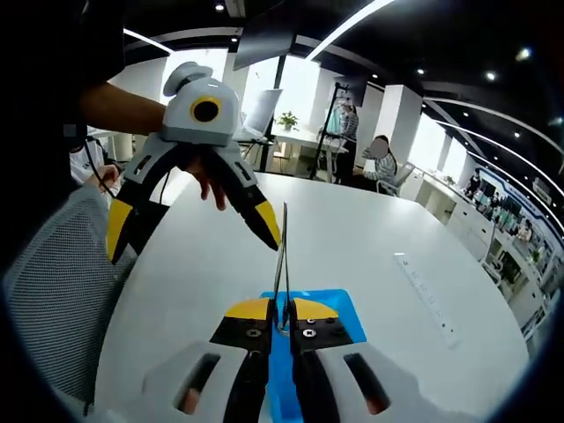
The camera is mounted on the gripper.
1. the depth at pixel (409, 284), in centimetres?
33.2cm
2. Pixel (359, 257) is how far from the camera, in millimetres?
389mm
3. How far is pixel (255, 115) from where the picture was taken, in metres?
0.836m
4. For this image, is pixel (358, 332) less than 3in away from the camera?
no
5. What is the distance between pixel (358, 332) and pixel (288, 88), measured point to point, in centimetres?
430.8cm
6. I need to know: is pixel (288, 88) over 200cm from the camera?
yes
